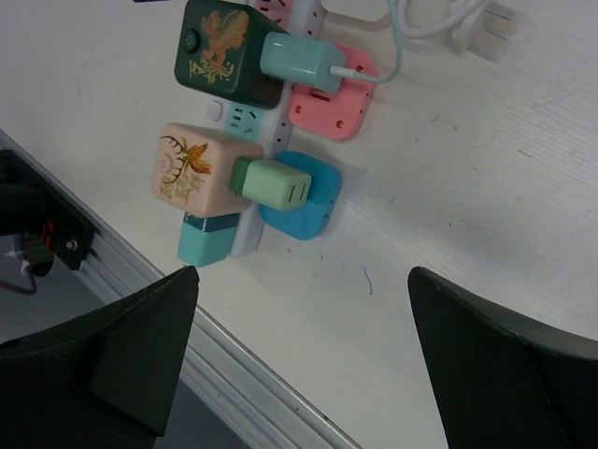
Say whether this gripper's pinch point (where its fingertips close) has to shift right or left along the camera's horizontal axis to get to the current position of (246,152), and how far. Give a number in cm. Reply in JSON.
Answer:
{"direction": "left", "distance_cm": 4.2}

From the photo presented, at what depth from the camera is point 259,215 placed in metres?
0.316

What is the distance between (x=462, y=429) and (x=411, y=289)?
0.058m

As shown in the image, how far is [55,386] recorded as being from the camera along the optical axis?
0.065 metres

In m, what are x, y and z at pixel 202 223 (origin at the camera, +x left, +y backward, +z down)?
(0.077, -0.272, -0.005)

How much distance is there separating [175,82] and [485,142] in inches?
11.36

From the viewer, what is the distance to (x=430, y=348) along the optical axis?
0.409 feet

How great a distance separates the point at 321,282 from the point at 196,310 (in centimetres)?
15.0

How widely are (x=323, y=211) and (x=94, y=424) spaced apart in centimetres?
22.4

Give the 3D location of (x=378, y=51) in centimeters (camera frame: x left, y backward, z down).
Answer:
(-5.4, -27.2, -13.3)

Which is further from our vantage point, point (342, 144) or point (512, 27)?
point (342, 144)

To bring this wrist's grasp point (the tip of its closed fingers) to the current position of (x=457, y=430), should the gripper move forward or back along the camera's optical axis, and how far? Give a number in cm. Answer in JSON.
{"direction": "back", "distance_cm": 4.6}

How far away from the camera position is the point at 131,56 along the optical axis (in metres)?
0.383

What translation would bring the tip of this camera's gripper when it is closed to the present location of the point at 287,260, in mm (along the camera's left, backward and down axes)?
(16, -182, 9)

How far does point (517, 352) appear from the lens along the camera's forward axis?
74 millimetres

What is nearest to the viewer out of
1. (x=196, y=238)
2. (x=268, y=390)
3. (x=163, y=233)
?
(x=196, y=238)

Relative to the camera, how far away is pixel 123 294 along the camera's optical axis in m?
0.433

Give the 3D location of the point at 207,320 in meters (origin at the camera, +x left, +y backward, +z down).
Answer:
(0.102, -0.380, 0.093)

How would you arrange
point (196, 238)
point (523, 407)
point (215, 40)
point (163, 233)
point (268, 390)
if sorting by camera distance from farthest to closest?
point (163, 233) → point (268, 390) → point (196, 238) → point (215, 40) → point (523, 407)

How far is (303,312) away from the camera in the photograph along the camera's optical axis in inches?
13.04

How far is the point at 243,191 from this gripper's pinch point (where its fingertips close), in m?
0.122

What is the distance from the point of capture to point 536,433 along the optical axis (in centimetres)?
7.0

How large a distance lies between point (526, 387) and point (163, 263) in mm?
386

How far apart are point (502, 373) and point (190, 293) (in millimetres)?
106

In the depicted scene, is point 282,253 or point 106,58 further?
point 106,58

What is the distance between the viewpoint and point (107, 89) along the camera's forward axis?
0.405 m
